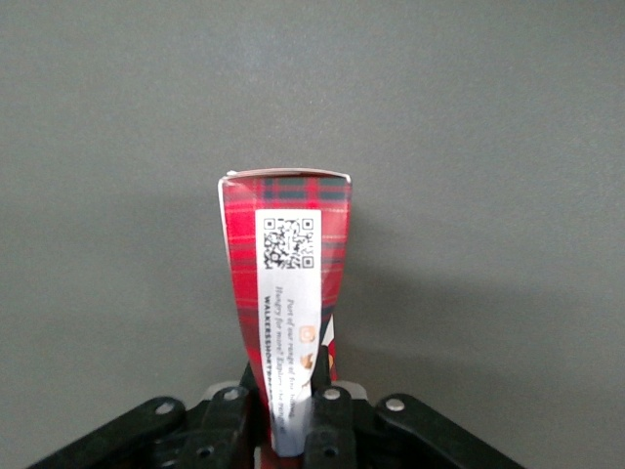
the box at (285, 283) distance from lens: 12 cm
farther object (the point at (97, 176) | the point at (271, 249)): the point at (97, 176)
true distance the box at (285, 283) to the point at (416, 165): 12 cm
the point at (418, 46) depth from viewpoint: 20 cm
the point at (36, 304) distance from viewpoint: 23 cm
